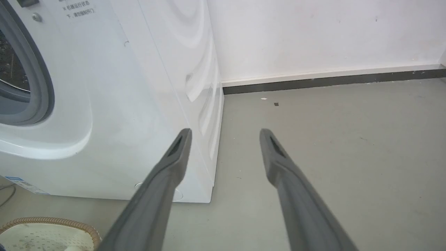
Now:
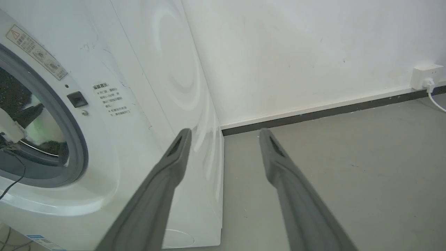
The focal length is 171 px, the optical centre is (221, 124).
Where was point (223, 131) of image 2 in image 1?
[224, 88]
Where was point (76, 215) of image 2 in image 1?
[50, 159]
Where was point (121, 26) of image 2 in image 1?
out of view
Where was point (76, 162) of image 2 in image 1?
[39, 94]
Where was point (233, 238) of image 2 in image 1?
[224, 197]
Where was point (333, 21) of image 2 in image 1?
out of view
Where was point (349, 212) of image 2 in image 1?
[350, 185]
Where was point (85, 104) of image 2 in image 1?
[36, 2]
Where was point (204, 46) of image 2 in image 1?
out of view
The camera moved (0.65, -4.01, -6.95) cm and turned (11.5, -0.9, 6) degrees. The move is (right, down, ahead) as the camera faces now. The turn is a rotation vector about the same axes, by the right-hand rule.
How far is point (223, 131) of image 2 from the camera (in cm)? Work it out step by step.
In image 1: (224, 88)
Lens distortion: small
With the camera's turn undone = (224, 88) rotated by (-11.5, 0.9, -6) degrees = (225, 123)
Shift in y = 123 - 131 = -8 px, too small to triangulate
Estimated depth ≈ 88.2 cm
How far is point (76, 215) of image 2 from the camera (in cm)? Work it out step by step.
In image 1: (50, 159)
Lens distortion: too large to triangulate
Estimated depth ≈ 39.6 cm
